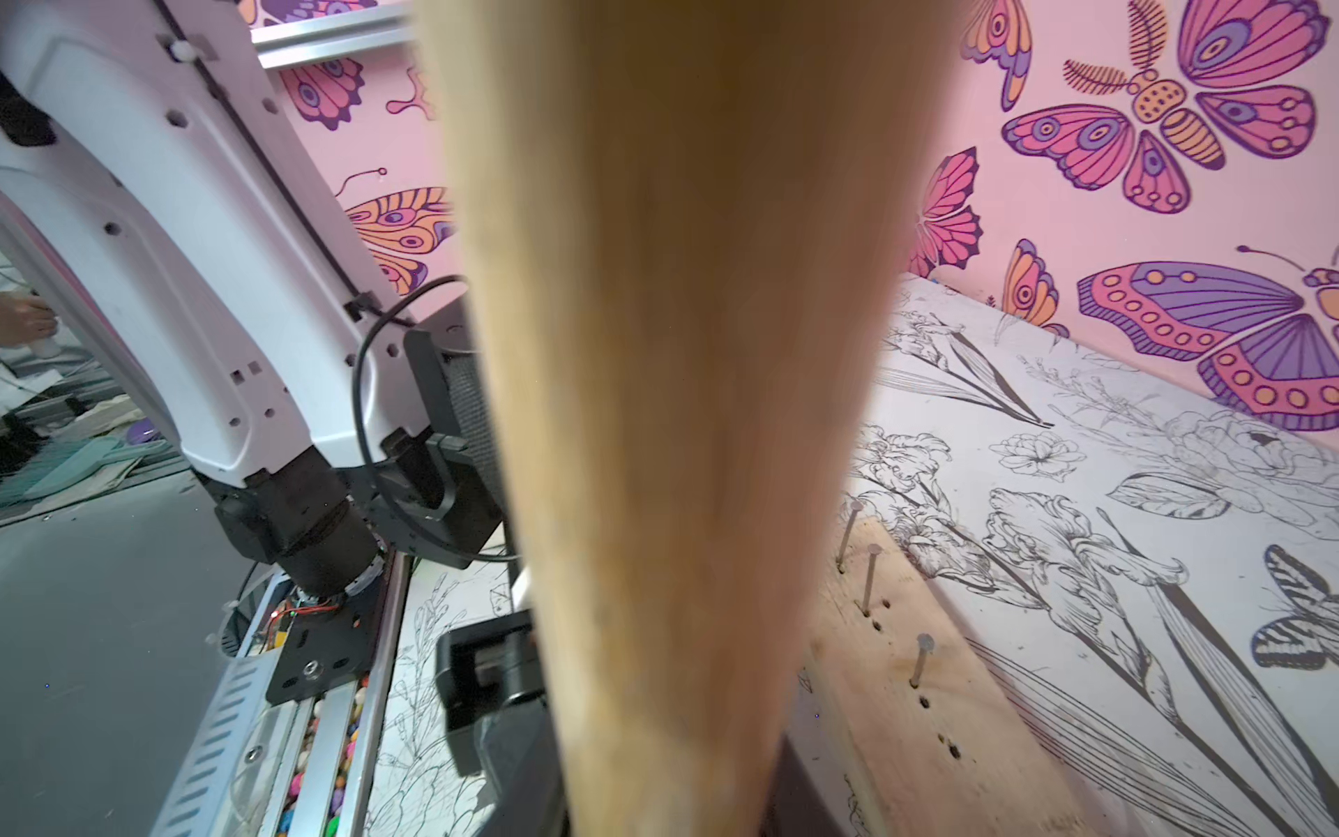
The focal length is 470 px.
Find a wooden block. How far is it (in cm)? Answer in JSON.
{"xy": [955, 771], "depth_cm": 21.5}
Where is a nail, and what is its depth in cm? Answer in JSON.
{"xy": [923, 640], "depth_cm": 26.1}
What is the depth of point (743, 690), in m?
0.067
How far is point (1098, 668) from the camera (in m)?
0.271
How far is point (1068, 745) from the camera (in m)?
0.247
